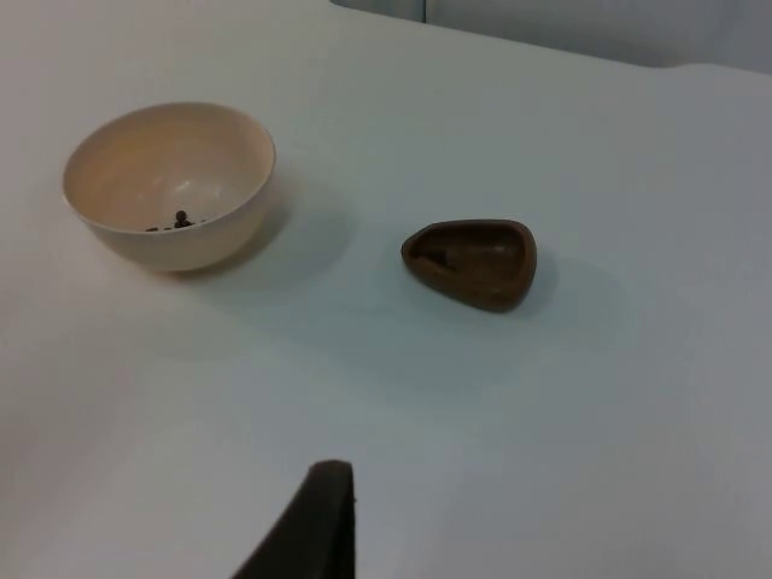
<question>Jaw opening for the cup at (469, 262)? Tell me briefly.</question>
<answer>About 8.9 cm.</answer>
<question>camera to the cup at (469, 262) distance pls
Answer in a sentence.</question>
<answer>I'd estimate 52.3 cm.</answer>
